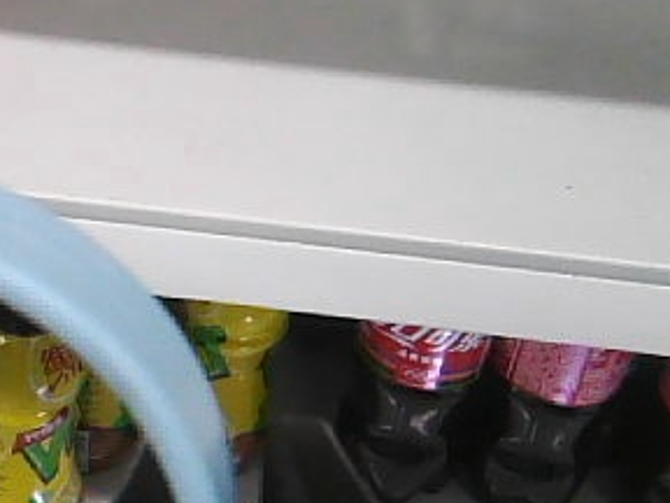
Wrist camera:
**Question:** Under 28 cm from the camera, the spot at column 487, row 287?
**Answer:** no

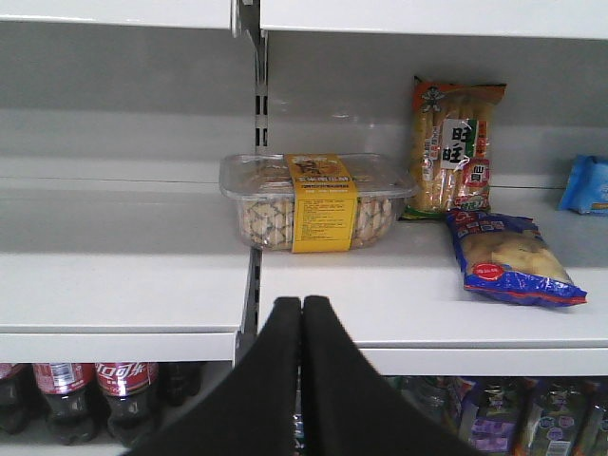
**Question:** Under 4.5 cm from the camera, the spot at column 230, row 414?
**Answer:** no

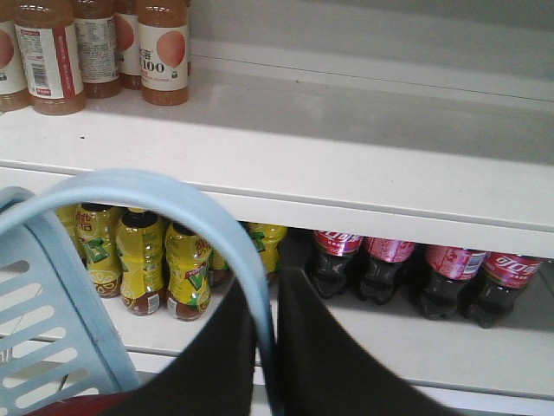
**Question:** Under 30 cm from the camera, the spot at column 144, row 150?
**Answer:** no

